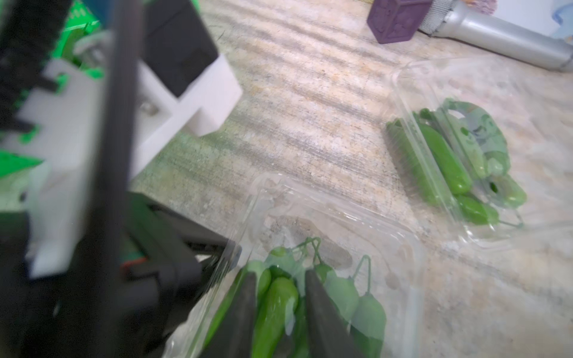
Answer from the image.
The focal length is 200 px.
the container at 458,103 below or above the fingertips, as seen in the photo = above
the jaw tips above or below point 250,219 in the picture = below
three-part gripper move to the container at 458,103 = 8.4 inches to the right, 1.9 inches up and 7.4 inches forward
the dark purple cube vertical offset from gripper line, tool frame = 5.7 inches up
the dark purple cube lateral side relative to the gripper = right
